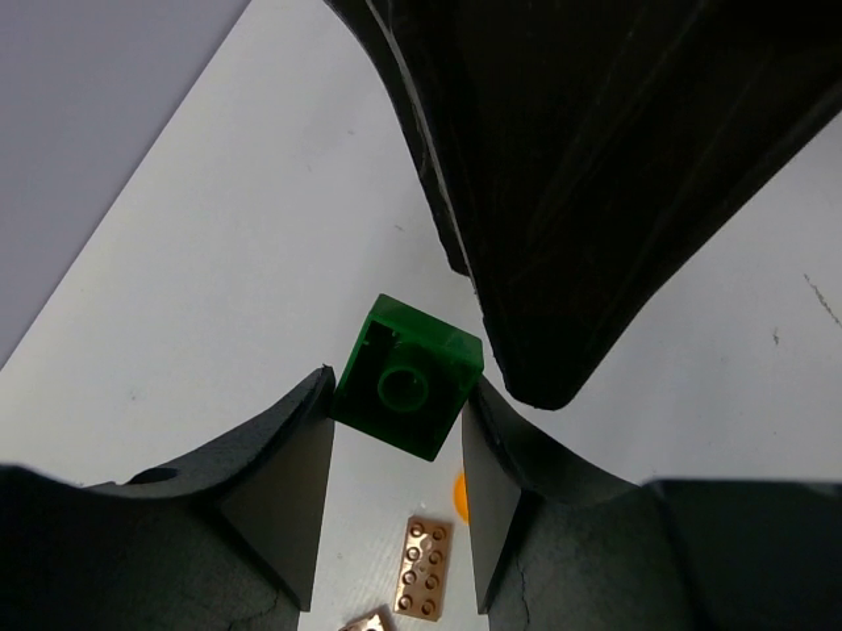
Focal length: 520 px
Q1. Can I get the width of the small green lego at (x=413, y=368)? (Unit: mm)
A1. 31 millimetres.

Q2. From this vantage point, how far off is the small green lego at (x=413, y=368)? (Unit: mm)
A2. 126 millimetres.

